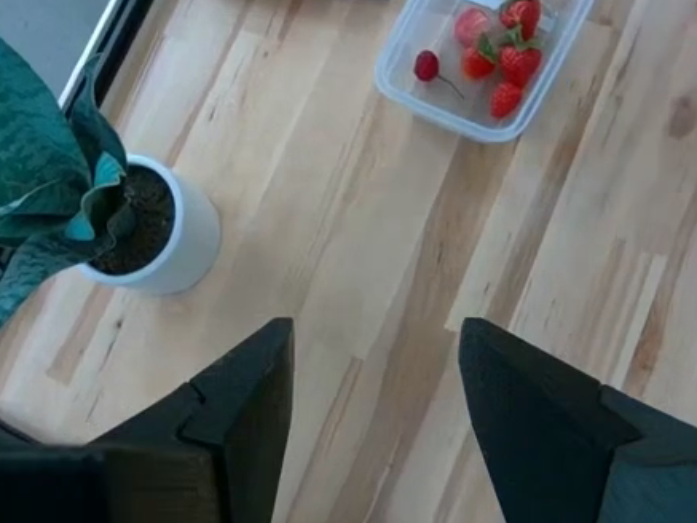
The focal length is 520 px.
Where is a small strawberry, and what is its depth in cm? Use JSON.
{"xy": [480, 56], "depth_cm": 41.7}
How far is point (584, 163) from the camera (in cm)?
40.5
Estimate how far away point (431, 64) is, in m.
0.42
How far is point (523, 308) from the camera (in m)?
0.39
